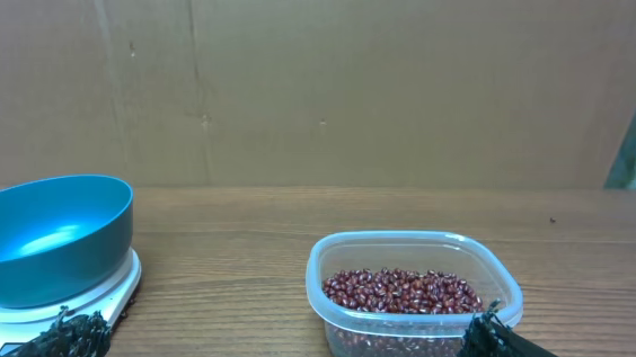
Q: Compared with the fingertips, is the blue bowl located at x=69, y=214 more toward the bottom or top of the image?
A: Top.
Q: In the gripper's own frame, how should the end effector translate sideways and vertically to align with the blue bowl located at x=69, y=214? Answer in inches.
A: Left: 9.9 inches and down: 4.6 inches.
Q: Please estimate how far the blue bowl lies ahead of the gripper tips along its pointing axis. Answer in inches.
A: About 11.7 inches.
